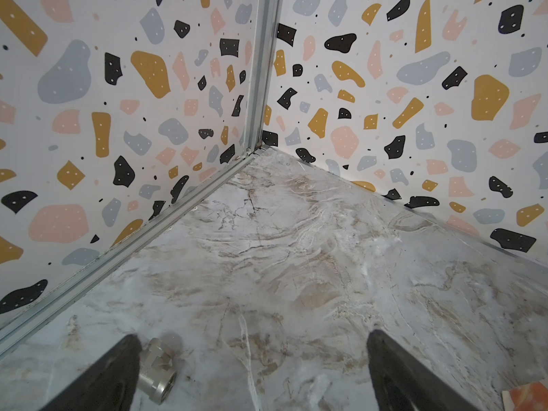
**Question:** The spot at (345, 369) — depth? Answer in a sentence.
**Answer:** The distance between the lens and the spot at (345, 369) is 24 cm.

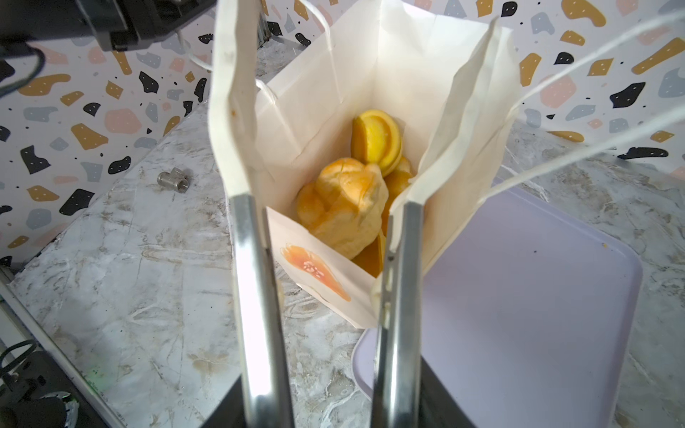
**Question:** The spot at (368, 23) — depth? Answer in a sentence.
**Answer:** The distance between the lens and the spot at (368, 23) is 20 cm.

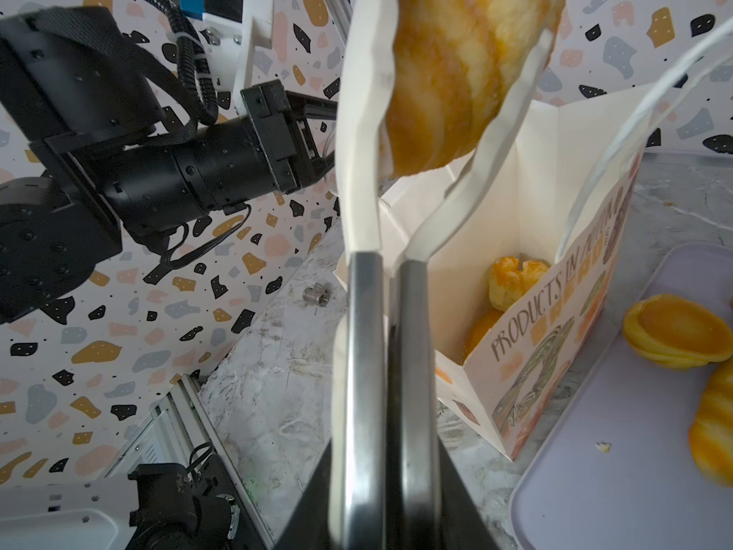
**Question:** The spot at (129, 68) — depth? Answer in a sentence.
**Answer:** The distance between the lens and the spot at (129, 68) is 18 cm.

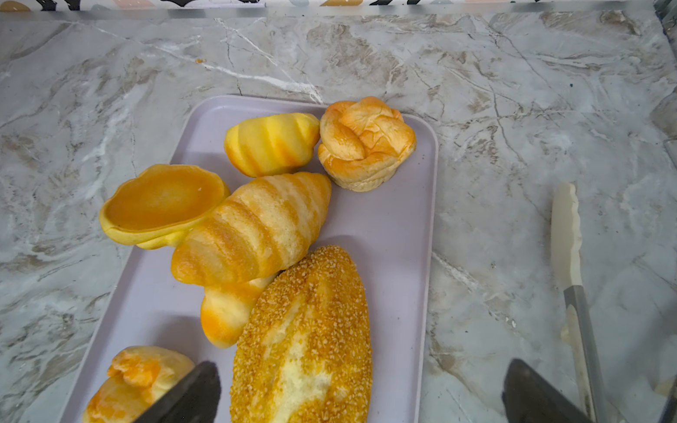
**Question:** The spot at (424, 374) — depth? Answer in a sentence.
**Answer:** The distance between the lens and the spot at (424, 374) is 23 cm.

